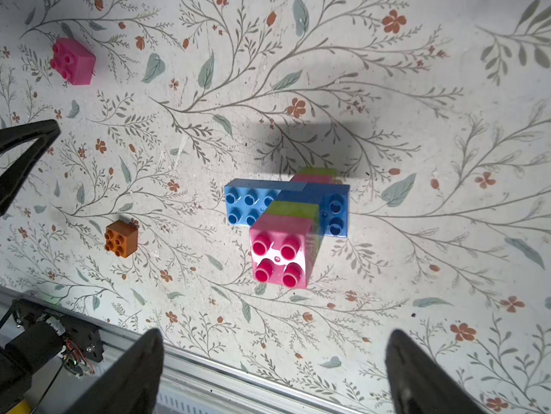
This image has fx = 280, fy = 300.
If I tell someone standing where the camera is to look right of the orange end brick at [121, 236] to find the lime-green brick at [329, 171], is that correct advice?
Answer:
Yes.
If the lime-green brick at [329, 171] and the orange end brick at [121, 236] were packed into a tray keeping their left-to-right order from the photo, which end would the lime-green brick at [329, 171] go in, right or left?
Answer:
Right.
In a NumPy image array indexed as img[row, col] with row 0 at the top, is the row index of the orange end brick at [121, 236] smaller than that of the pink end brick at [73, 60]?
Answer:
No.
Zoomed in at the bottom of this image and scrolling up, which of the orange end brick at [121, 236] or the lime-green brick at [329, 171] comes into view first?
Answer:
The orange end brick.
